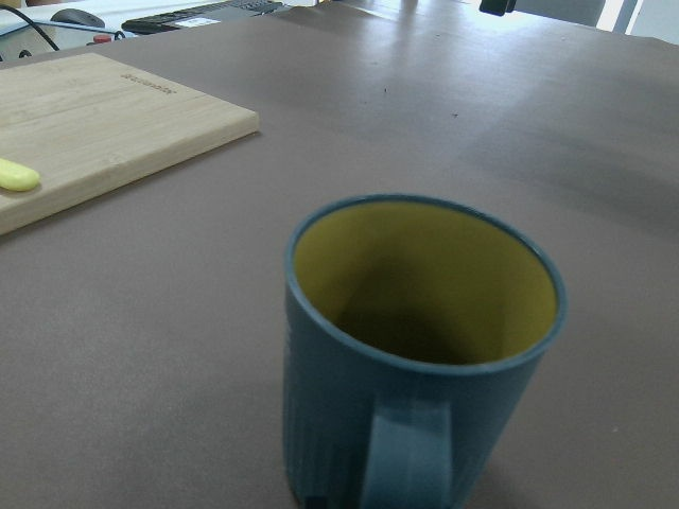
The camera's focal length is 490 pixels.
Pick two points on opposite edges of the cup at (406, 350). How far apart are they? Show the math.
True span ≈ 7.0 cm
Edge pixels: (286, 350), (544, 352)
Span in pixels = √((544 - 286)² + (352 - 350)²) = 258 px
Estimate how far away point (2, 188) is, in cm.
29.9
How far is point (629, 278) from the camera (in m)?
0.317
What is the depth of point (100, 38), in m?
0.810
